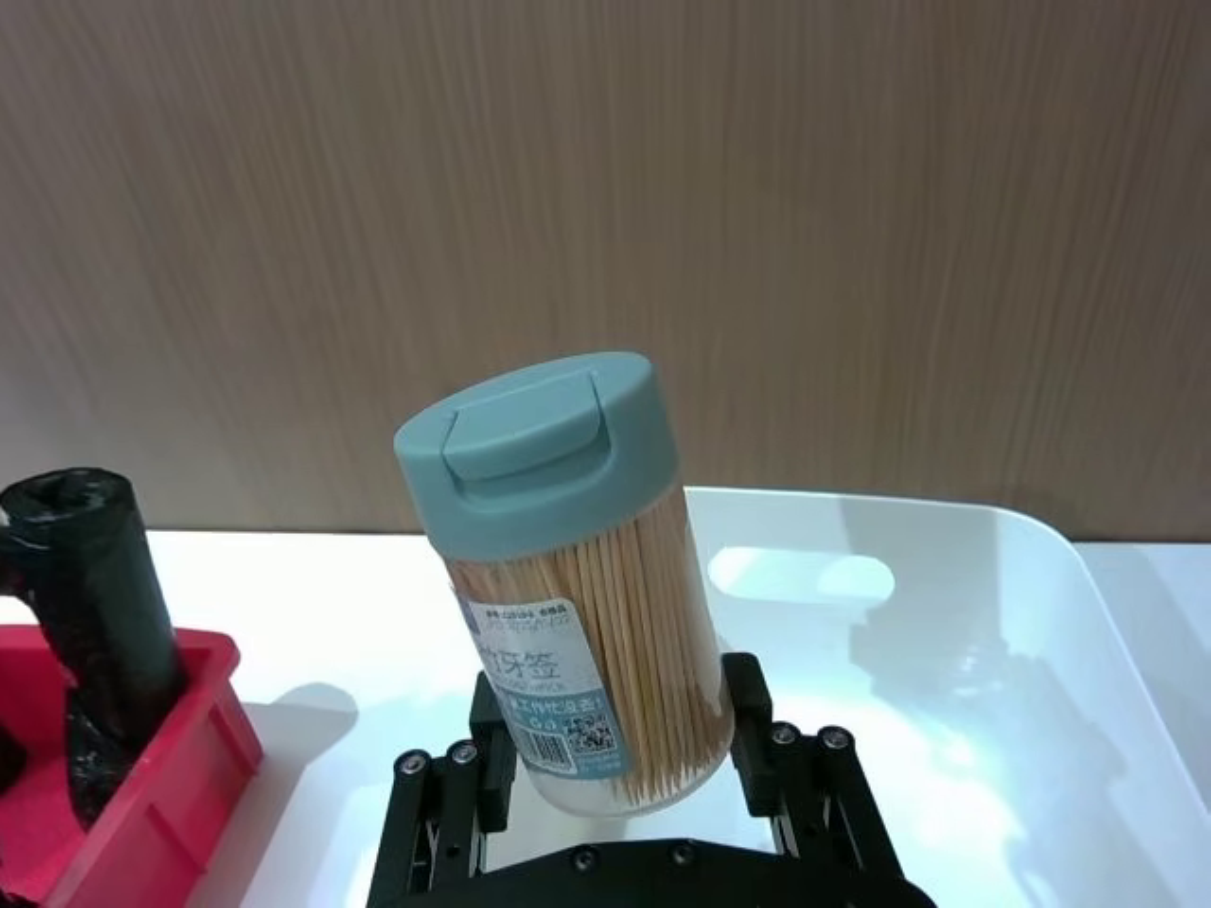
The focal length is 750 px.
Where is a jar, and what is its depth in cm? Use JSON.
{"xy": [540, 471], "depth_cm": 10.8}
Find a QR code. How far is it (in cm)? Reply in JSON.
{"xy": [591, 736], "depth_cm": 12.6}
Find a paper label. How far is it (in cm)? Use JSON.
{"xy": [532, 644], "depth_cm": 11.8}
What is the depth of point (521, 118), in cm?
35.2
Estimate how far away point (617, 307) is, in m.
0.40
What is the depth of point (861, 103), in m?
0.33
